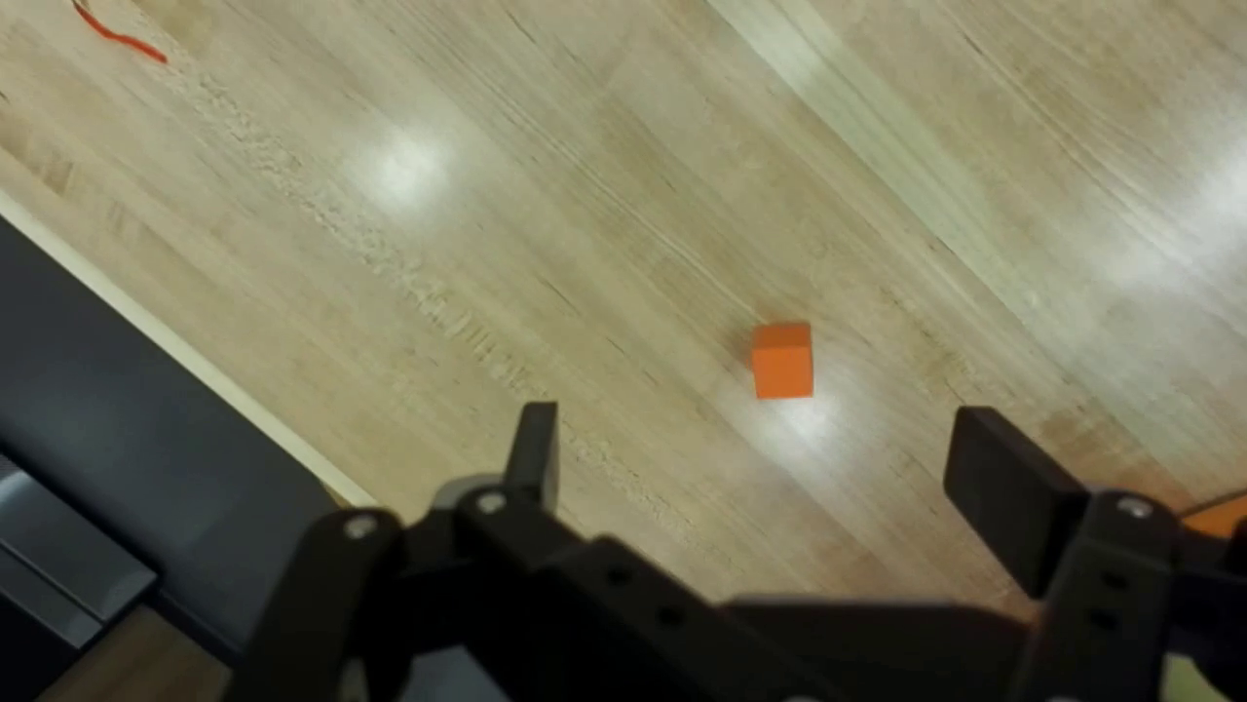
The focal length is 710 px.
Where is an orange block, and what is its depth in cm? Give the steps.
Pixel: (783, 361)
Opposite edges: (779, 323), (783, 399)
Size in the image = √((783 − 779)² + (399 − 323)²) = 76 px
True size ≈ 3.6 cm
Depth = focal length × true size / size in the image = 710 × 3.6 / 76 = 33.6 cm
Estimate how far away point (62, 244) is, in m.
0.420
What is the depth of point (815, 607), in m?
0.094
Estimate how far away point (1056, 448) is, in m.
0.336
